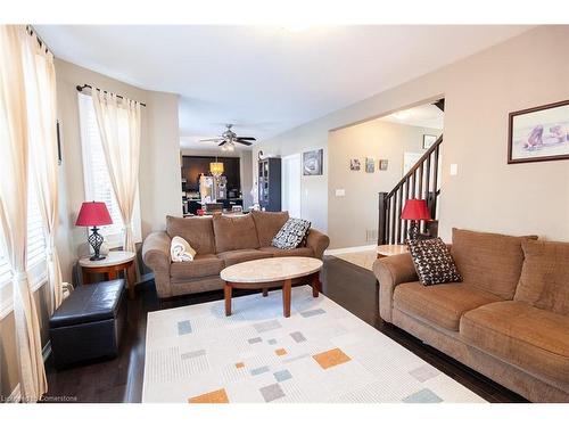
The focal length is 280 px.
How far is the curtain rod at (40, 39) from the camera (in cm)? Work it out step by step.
Endpoints: (29, 24), (54, 56)
True size ≈ 31.3 cm
Size in the image = √((54 - 29)² + (56 - 24)²) = 41 px
Distance from the camera = focal length · true size / size in the image = 280 · 31.3 / 41 = 213.8 cm
